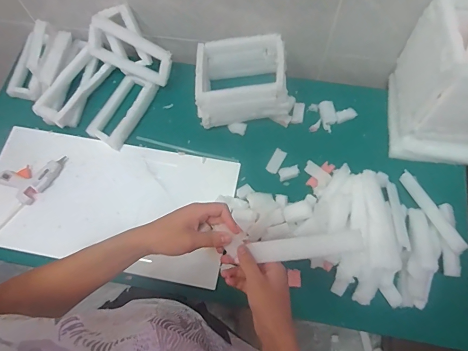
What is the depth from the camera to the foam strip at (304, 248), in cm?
47.2
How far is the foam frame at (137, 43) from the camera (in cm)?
89.8
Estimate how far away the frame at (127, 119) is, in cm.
91.2
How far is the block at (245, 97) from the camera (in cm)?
89.1
